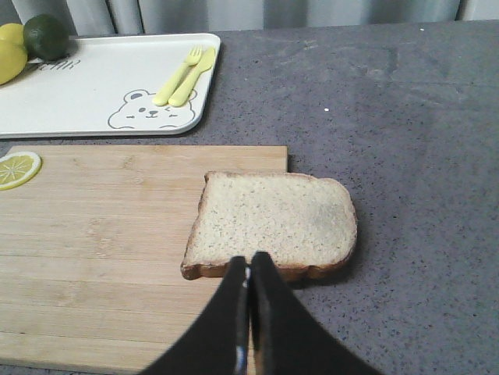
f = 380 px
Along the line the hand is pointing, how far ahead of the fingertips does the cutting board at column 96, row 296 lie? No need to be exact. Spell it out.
Six inches

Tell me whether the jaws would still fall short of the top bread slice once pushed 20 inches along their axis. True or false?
False

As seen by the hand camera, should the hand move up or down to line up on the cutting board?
Down

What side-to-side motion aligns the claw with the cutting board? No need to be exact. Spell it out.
Left five inches

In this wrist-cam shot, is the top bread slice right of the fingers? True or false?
True

